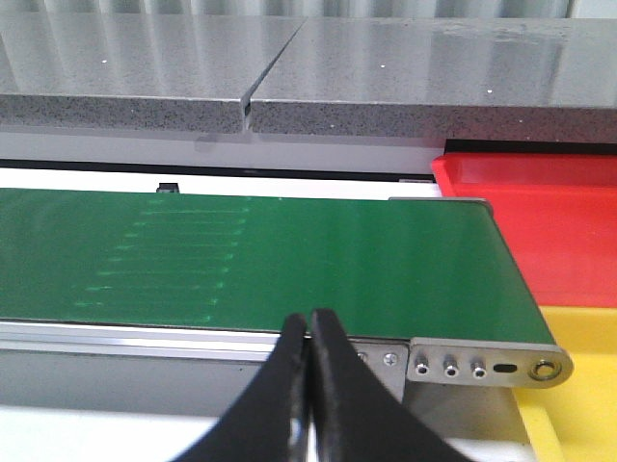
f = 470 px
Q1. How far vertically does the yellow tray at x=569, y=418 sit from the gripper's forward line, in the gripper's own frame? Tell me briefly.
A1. 0.14 m down relative to the gripper axis.

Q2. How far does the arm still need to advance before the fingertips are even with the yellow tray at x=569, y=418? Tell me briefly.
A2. Still 0.13 m.

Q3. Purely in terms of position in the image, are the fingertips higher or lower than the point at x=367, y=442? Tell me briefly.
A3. In the image, the fingertips appear higher than the point at x=367, y=442.

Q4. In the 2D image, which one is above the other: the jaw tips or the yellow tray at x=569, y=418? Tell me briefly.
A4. The jaw tips appear above the yellow tray at x=569, y=418 in the 2D image.

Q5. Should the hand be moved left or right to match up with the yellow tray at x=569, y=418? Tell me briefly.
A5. Right, no doubt.

